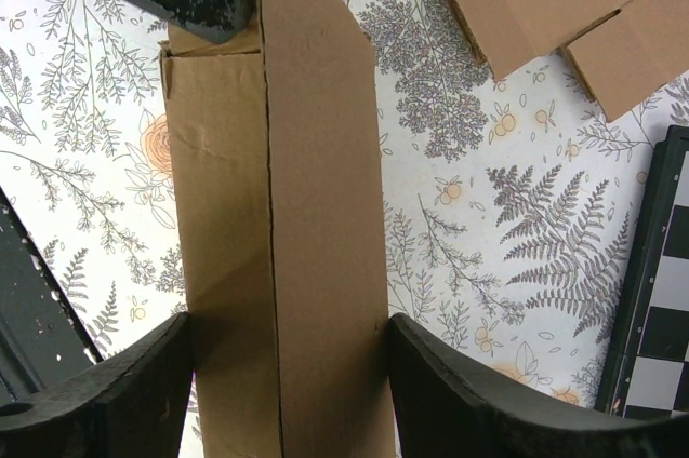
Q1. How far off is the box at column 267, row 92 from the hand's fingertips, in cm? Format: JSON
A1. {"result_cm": 7.2}

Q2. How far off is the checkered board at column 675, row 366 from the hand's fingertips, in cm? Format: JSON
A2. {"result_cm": 33.0}

